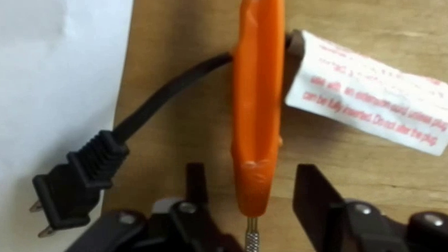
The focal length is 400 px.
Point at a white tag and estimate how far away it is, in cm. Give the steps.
Location: (397, 104)
Edge pixels: (362, 130), (385, 64)
Span in the image = √((385 - 362)² + (130 - 64)²) = 70 px
True span ≈ 2.6 cm
Distance = focal length × true span / span in the image = 400 × 2.6 / 70 = 14.9 cm
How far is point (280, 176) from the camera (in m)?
0.188
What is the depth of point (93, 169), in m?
0.153
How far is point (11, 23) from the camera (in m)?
0.142
